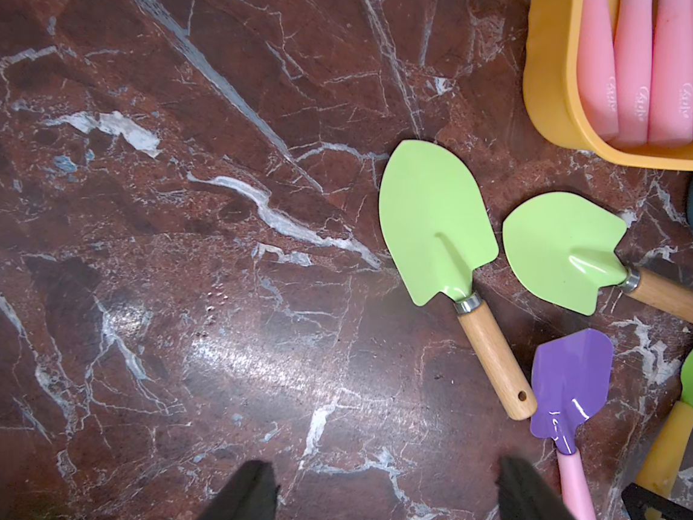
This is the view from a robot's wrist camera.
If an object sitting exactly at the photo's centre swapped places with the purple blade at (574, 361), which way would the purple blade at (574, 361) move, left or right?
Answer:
left
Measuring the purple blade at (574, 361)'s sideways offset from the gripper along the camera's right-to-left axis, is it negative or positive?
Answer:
negative
